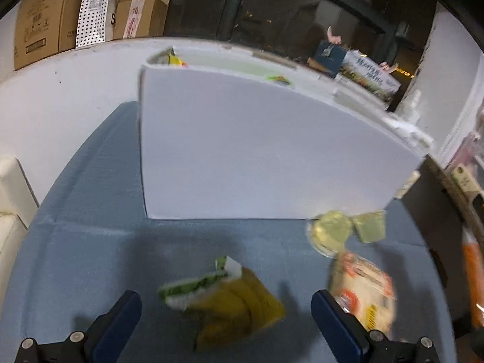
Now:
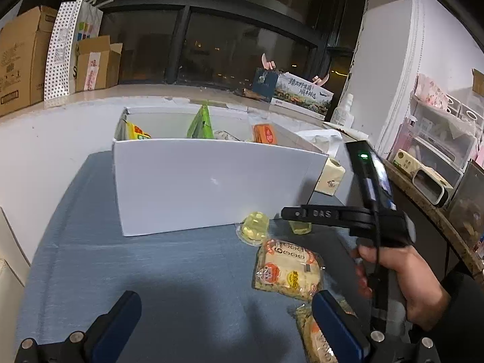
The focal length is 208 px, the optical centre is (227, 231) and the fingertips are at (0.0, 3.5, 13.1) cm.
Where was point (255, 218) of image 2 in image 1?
[334, 218]
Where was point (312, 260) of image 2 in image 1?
[390, 291]
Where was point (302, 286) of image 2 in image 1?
[377, 327]
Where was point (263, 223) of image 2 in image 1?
[342, 228]
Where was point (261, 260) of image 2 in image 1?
[336, 283]
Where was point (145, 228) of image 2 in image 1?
[180, 210]
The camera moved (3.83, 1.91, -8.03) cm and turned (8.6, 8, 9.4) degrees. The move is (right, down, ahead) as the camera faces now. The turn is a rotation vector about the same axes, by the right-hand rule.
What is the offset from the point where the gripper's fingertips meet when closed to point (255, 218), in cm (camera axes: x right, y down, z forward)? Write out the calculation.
Match in image 1: (334, 218)
Lens distortion: too large to triangulate
Estimated depth ≈ 27.0 cm
Right of the camera = (x - centre x) * depth / focal length = (255 - 227) * 27.0 / 208 = 3.6 cm
Down from the camera = (y - centre y) * depth / focal length = (218 - 231) * 27.0 / 208 = -1.7 cm
Offset = (right, down, depth) - fingertips = (3.6, -1.7, 27.0) - (0.0, 3.5, 13.1) = (3.6, -5.2, 13.9) cm
Is that point where the fingertips would close? no
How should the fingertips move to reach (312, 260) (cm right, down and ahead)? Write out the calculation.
Match in image 1: (390, 291)
Lens distortion: too large to triangulate
Estimated depth ≈ 24.4 cm
Right of the camera ≈ 10.7 cm
Down from the camera ≈ 3.7 cm
Offset = (right, down, depth) - fingertips = (10.7, 3.7, 24.4) - (0.0, 3.5, 13.1) = (10.7, 0.2, 11.3) cm
Is that point where the fingertips would close? no
